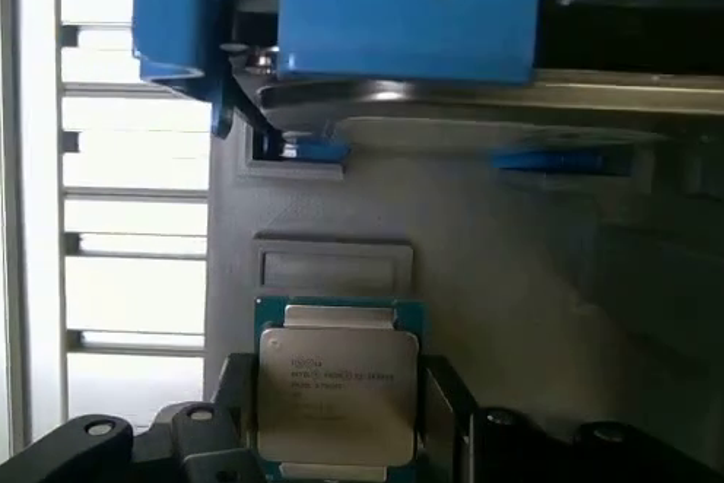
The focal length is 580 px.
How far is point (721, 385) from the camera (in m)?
0.212
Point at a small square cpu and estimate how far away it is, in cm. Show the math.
Location: (339, 362)
Endpoints: (334, 480), (339, 299)
Size in pixels = sqrt((339 - 334)^2 + (480 - 299)^2) = 181 px
Actual size: about 4.3 cm
Distance from the camera = focal length * actual size / size in pixels = 580 * 4.3 / 181 = 13.8 cm
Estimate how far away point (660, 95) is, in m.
0.064
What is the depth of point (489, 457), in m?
0.092
